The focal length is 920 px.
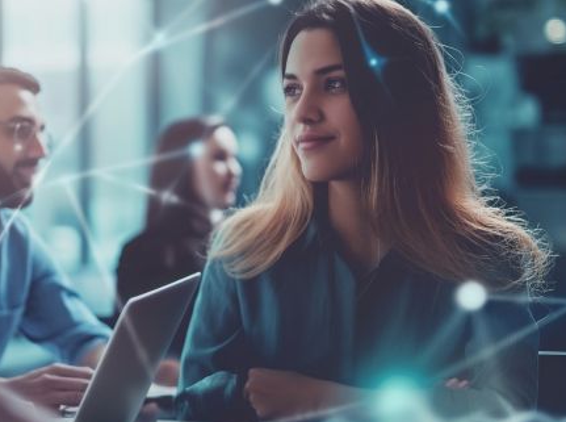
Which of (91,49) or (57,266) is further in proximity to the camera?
(91,49)

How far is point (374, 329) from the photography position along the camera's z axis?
1.42 m

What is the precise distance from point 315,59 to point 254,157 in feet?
14.1

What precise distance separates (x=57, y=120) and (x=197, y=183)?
88 cm

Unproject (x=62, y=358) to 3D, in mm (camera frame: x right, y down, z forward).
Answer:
(-502, 335, 2074)

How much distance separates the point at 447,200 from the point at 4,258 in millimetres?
1039

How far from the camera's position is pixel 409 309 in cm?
141

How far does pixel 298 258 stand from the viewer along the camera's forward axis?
1462 millimetres

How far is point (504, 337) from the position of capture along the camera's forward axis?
133cm

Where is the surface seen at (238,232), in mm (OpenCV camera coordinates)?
(-74, 35, 1521)

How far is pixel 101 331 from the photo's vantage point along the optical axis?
205cm

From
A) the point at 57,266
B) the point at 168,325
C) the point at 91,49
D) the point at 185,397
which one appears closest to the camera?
the point at 168,325

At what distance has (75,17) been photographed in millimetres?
3605

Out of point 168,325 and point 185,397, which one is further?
point 185,397

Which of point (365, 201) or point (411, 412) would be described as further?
point (365, 201)

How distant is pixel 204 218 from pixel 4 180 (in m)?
1.08

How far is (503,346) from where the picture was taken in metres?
1.33

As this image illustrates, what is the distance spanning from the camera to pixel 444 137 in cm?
151

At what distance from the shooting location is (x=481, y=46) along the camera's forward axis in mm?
5629

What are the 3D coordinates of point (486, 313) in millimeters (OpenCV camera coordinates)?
(294, 148, 1352)

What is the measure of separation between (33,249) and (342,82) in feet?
3.31

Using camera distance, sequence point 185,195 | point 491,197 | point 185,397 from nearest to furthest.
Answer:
point 185,397 < point 491,197 < point 185,195

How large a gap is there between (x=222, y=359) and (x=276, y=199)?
0.96 ft
